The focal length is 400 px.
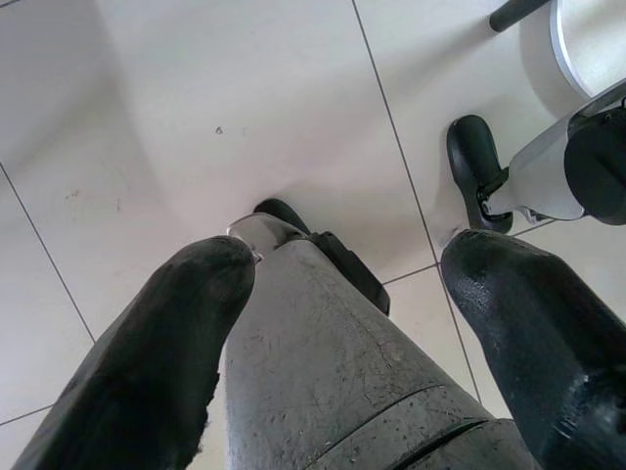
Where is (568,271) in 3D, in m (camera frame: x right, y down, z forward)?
(0.046, 0.007, 0.072)

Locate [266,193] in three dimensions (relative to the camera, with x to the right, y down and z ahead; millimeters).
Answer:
(-79, -64, 630)

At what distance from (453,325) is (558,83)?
427mm

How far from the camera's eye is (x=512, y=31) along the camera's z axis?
1.982 feet

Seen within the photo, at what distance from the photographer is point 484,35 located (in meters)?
0.604

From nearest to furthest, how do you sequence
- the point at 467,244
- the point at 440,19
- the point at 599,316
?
1. the point at 599,316
2. the point at 467,244
3. the point at 440,19

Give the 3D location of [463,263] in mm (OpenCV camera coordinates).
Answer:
(35, 7, 94)

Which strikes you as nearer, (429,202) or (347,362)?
(347,362)

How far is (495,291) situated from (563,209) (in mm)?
356

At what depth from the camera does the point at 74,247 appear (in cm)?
63.6

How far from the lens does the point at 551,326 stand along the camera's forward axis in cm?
6.5

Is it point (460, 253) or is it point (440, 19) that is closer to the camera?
point (460, 253)

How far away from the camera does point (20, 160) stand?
23.47 inches

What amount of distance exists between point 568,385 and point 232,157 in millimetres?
598

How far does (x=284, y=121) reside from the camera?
2.000ft

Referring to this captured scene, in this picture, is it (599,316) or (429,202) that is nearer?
(599,316)

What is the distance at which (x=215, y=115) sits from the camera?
0.604 metres

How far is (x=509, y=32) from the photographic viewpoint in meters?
0.604

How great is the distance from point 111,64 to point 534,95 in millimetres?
647

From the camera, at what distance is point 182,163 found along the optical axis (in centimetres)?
61.5

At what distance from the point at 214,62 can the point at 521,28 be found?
471 mm

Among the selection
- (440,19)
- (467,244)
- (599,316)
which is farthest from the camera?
(440,19)
